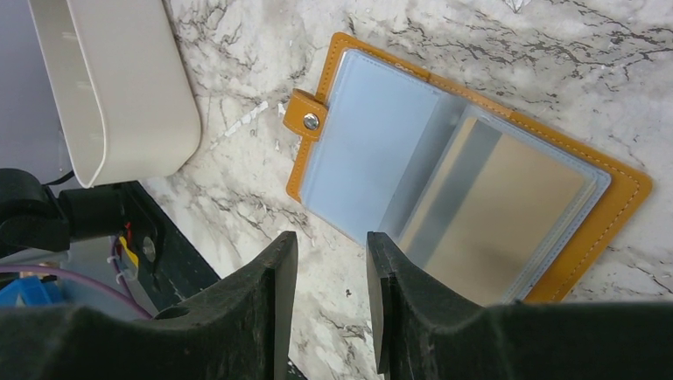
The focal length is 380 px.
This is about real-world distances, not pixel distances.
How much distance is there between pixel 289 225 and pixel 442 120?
145 millimetres

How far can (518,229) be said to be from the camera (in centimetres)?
15.7

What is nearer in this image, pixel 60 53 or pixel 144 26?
pixel 144 26

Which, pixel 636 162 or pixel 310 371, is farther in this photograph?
pixel 310 371

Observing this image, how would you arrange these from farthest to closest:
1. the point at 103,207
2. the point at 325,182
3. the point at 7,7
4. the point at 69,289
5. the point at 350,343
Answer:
the point at 69,289
the point at 7,7
the point at 103,207
the point at 350,343
the point at 325,182

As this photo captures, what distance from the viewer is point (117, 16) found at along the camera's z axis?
1.024ft

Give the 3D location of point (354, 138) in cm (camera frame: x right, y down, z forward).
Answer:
(1.0, -2.7, 19.7)

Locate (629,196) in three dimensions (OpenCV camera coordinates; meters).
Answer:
(0.107, 0.003, 0.133)

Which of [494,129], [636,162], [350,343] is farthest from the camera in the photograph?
[350,343]

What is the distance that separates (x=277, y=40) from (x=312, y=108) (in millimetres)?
85

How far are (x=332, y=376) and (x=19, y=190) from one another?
0.362 meters

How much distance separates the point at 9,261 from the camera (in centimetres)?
45.6

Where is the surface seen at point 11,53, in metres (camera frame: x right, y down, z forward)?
(-0.470, -0.198, 0.562)

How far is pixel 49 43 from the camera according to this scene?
1.214 ft

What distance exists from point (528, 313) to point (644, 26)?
0.149 meters

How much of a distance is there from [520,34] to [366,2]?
0.288 ft

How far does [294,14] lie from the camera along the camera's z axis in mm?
245

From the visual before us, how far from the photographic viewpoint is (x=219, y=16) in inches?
11.87

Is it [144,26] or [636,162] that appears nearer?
[636,162]

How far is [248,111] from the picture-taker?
0.292m

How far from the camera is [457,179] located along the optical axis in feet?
0.564

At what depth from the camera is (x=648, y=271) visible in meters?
0.136

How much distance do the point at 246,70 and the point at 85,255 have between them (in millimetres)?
545
